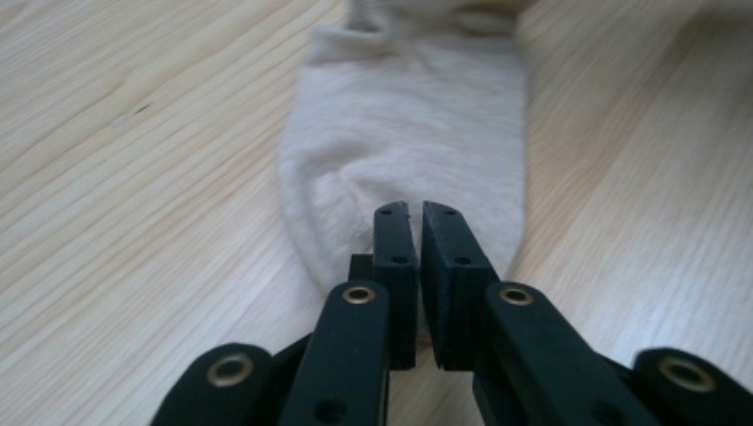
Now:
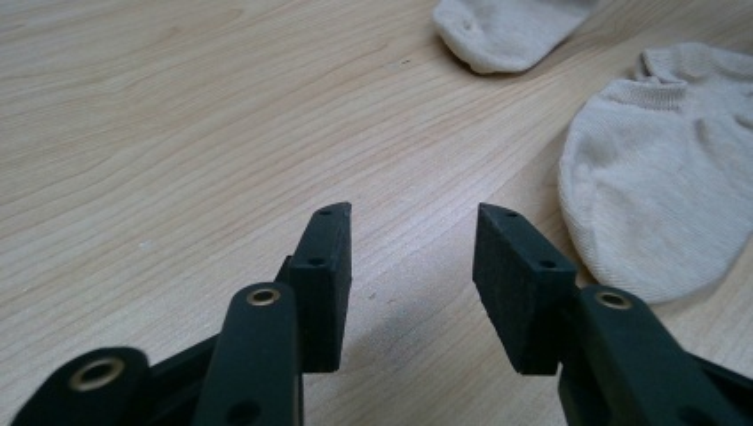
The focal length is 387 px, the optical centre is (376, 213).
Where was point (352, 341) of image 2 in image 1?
out of view
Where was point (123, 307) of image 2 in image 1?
out of view
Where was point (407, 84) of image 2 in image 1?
[136, 150]
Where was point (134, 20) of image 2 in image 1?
out of view
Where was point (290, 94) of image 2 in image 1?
out of view
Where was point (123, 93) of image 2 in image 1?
out of view
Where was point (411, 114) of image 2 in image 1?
[130, 206]
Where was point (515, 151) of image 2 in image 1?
[269, 246]
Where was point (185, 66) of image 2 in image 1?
out of view
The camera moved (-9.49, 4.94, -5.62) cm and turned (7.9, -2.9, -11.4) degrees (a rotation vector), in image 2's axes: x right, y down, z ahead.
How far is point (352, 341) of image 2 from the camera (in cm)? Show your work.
Same point in image 1: out of view, so can't triangulate
Depth ≈ 12.4 cm
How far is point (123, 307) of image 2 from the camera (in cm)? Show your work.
Same point in image 1: out of view, so can't triangulate
Depth ≈ 12.9 cm
